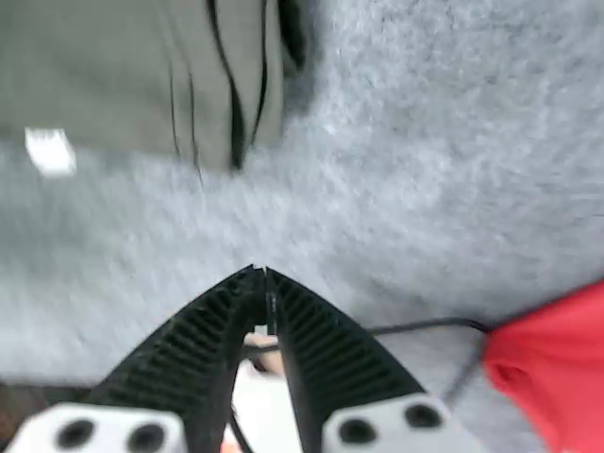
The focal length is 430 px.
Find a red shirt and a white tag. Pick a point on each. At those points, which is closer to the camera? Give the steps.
Red shirt: pixel (557, 369), depth ≈ 20.9 cm
White tag: pixel (50, 152), depth ≈ 18.0 cm
Comparison: 18.0 < 20.9
Answer: white tag
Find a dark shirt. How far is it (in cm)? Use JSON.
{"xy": [142, 76], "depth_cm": 16.1}
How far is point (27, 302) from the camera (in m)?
0.230
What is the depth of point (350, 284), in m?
0.207
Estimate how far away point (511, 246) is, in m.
0.191
